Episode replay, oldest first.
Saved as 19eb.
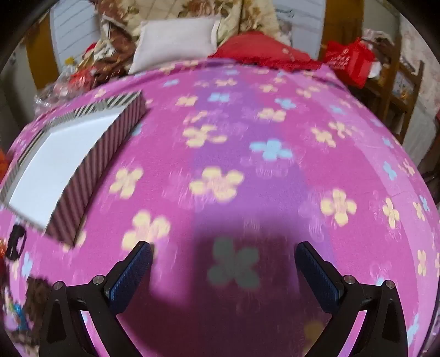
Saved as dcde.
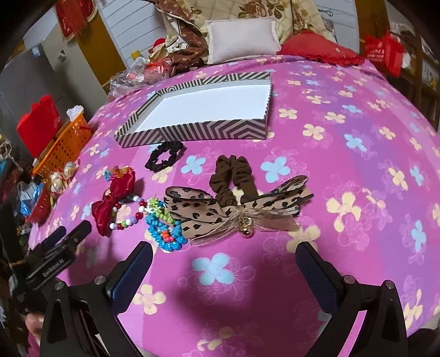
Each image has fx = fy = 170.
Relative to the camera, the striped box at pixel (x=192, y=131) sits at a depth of 25.8 centimetres.
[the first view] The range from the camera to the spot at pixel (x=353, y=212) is 12.9 centimetres.
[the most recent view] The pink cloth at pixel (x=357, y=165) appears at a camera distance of 17.2 centimetres.
